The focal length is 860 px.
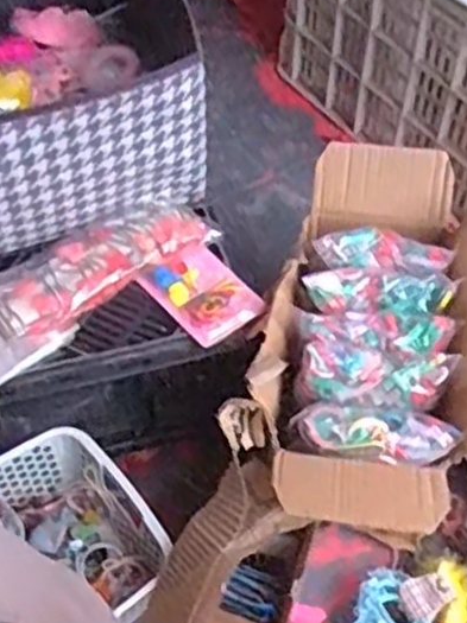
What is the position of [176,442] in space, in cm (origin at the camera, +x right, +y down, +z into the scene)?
(-6.0, 13.8, 89.8)

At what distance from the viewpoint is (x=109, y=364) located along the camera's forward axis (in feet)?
2.606

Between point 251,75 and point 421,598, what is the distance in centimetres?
88.8

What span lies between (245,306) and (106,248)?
5.65 inches

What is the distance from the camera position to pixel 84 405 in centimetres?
81.8

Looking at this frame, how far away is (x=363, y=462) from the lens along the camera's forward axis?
2.341 ft

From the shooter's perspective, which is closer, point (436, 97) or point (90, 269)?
point (90, 269)

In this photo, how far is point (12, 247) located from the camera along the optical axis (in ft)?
2.724

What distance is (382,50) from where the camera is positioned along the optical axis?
1.142 metres

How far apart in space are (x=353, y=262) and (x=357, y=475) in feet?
0.720

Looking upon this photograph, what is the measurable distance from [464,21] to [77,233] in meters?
0.518

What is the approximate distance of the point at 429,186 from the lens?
34.85 inches

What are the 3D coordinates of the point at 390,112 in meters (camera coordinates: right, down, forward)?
(0.217, -0.275, 1.187)

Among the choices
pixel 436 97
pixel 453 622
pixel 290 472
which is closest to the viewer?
pixel 290 472

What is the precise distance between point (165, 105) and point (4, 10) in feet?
1.078

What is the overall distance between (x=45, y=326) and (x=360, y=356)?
283mm

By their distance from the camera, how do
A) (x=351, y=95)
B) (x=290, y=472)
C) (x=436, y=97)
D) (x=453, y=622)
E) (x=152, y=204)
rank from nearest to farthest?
(x=290, y=472)
(x=453, y=622)
(x=152, y=204)
(x=436, y=97)
(x=351, y=95)

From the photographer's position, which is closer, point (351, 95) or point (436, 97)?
point (436, 97)

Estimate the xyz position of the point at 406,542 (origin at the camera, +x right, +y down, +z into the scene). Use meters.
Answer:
(0.177, 0.236, 0.860)

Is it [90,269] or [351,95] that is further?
[351,95]

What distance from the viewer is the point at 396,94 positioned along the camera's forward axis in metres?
1.155

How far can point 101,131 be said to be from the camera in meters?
0.748

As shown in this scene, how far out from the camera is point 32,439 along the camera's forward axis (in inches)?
32.46
